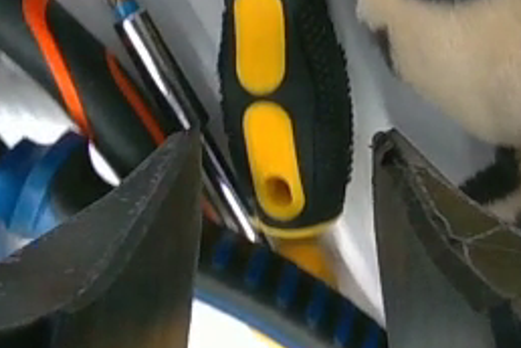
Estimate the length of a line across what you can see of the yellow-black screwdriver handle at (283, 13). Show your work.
Actual size ≈ 2.3 cm
Endpoints: (224, 19), (325, 10)
Apparent size = √((325 − 224)² + (19 − 10)²) = 101 px
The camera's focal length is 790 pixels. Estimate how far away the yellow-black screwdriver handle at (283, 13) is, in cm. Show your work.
Depth = focal length × actual size ÷ apparent size = 790 × 2.3 ÷ 101 = 18.0 cm
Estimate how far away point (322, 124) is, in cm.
17.7
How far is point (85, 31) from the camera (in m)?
0.17
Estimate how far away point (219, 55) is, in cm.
19.5
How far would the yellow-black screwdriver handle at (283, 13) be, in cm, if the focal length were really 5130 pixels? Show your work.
Depth = focal length × actual size ÷ apparent size = 5130 × 2.3 ÷ 101 = 116.8 cm
